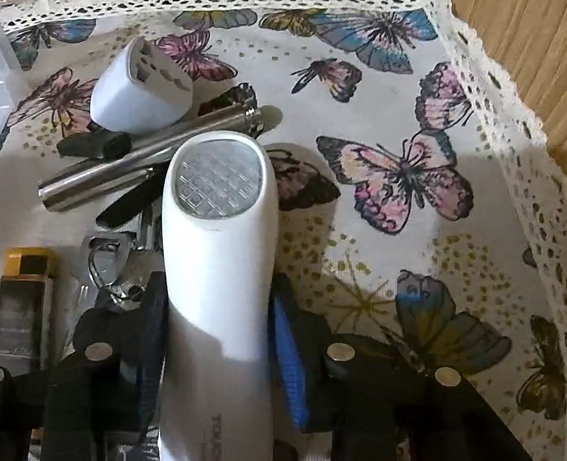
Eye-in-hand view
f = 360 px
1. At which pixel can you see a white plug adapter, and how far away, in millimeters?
137,91, 122 mm
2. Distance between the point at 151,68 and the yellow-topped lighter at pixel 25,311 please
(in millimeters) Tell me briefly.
Looks like 110 mm.
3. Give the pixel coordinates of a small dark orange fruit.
I don't see a small dark orange fruit.
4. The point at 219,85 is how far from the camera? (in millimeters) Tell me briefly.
175 mm.
